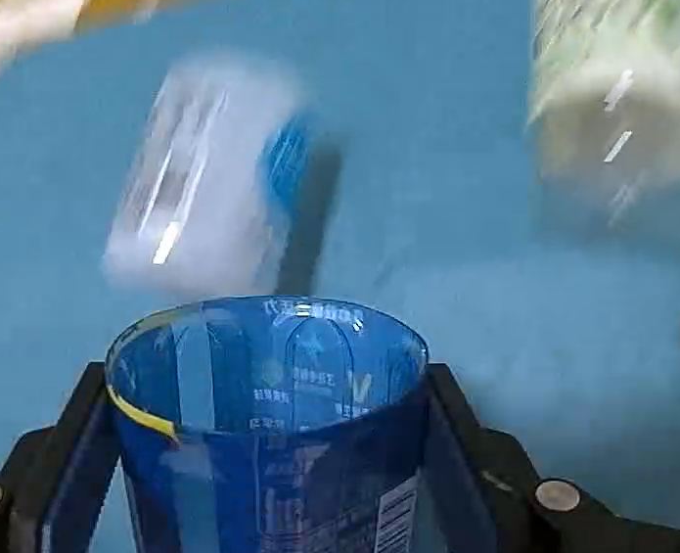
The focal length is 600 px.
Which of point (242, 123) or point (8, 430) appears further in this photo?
point (8, 430)

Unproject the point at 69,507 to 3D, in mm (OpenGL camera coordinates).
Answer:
(-38, -34, -76)

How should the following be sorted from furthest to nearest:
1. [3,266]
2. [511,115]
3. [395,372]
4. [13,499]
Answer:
[3,266], [511,115], [395,372], [13,499]

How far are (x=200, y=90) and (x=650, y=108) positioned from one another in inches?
5.80

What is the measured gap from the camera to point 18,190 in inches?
11.09

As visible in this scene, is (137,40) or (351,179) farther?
(137,40)

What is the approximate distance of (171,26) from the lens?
0.29m

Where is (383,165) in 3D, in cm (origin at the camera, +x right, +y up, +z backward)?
(1.7, 4.3, -23.5)

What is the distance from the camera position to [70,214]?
0.876 feet

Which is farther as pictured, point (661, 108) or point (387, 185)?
point (387, 185)

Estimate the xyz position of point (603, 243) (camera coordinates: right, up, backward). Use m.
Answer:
(0.096, 0.010, -0.203)

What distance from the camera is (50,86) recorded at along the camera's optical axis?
304 millimetres

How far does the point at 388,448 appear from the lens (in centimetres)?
10.0

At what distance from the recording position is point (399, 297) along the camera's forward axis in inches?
8.51

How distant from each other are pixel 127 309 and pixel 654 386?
0.679 ft

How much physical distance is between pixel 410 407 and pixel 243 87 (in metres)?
0.13

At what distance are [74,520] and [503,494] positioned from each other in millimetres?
63

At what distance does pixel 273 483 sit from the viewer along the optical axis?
89 mm

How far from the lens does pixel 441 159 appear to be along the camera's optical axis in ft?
0.75

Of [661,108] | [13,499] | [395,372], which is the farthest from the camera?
[661,108]

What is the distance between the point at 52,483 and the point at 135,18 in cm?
30.0

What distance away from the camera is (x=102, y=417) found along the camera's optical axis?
9.7 cm

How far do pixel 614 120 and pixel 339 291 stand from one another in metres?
0.11
